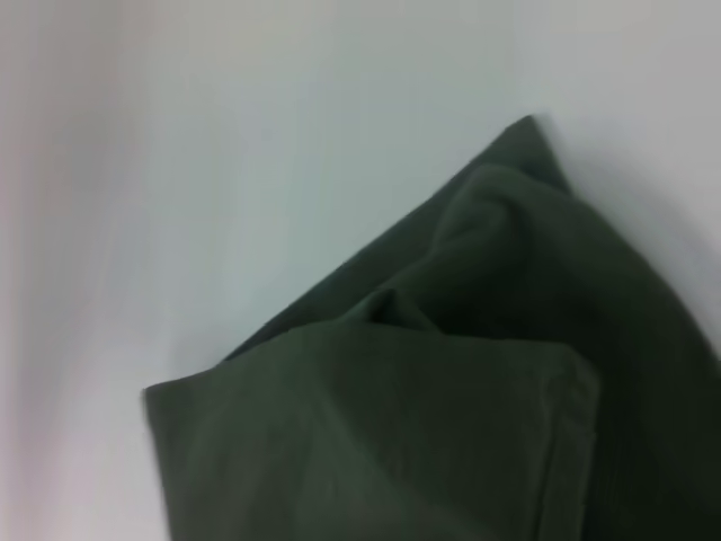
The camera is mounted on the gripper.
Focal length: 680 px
Q1. Camera-to-spot at pixel (x=168, y=267) range?
A1. Looks like 43.3 cm.

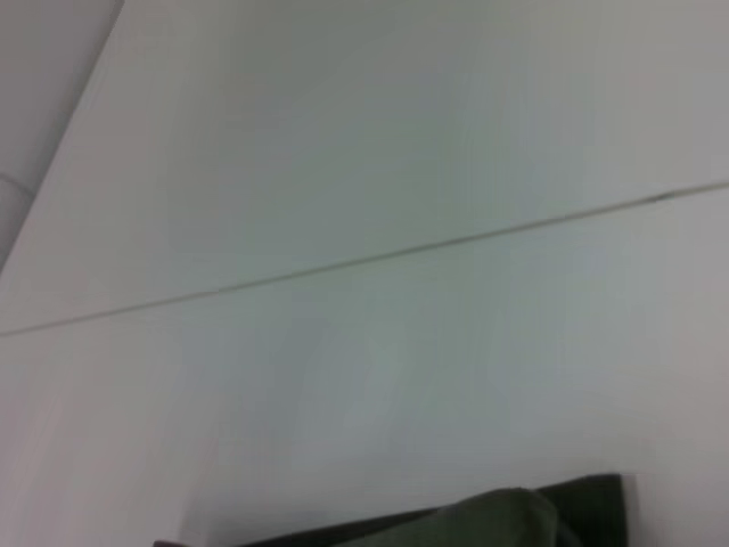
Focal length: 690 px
Q2. Camera-to-spot at pixel (x=291, y=131) range?
A2. Looks like 57.5 cm.

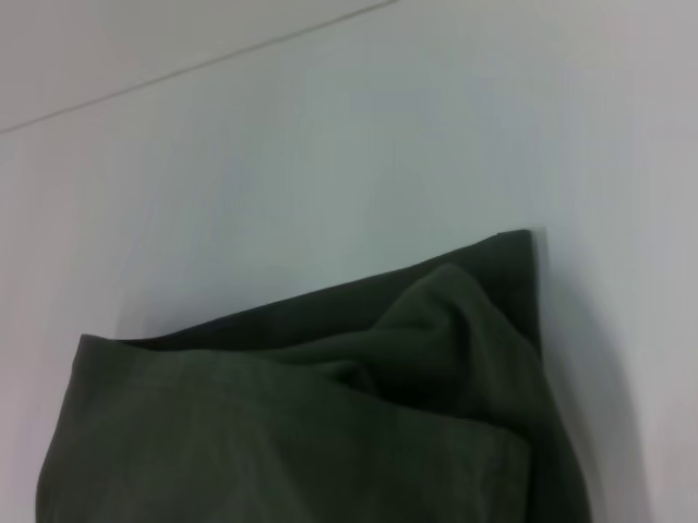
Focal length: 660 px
Q3. Camera-to-spot at pixel (x=165, y=149) range?
A3. Looks like 44.7 cm.

